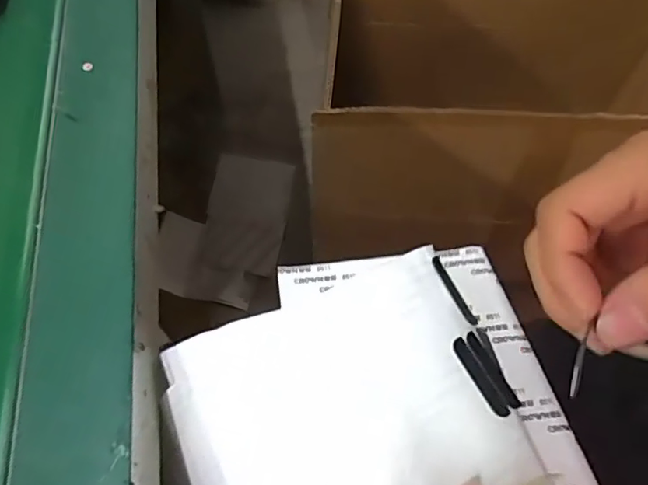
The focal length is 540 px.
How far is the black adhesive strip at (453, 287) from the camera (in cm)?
26.2
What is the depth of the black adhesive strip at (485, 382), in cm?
23.9
